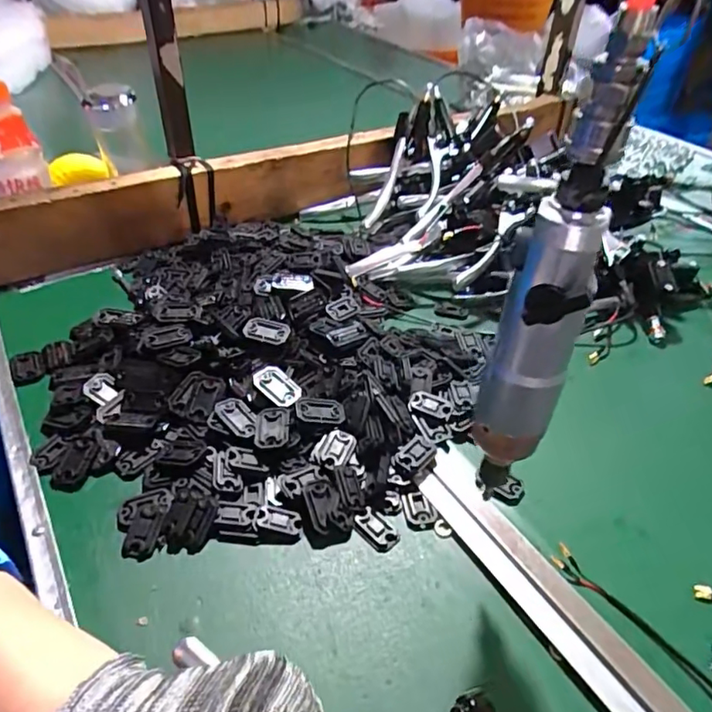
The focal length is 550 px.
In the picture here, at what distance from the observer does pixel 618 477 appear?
452 mm

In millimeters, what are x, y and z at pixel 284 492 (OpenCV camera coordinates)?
(-54, 103, 414)

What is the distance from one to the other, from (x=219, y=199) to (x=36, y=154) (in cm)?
20.3

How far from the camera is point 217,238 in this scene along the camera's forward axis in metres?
0.65

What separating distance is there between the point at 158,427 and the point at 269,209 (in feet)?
1.29

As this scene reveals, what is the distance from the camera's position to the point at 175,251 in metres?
0.66

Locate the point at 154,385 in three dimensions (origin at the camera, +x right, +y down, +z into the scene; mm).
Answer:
(-177, 26, 485)

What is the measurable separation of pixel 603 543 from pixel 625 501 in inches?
1.83

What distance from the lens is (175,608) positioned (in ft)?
1.18

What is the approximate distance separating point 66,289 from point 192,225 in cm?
16.6

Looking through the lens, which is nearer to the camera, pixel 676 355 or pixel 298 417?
pixel 298 417

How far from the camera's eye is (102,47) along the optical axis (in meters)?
1.69

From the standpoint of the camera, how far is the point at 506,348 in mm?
273

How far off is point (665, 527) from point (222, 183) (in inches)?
23.63

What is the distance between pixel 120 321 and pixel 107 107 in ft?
0.82

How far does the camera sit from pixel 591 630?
1.147 feet

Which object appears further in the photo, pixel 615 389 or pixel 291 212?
pixel 291 212

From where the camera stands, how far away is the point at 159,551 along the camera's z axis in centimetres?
38.6

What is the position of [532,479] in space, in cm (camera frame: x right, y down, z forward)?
(14.2, 10.0, 44.2)

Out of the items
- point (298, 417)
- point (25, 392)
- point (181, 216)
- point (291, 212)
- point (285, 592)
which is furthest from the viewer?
point (291, 212)

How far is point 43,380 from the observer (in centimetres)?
51.3

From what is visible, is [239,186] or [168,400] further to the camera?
[239,186]

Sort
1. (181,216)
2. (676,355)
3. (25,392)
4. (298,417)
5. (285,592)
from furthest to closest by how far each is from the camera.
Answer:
(181,216) → (676,355) → (25,392) → (298,417) → (285,592)
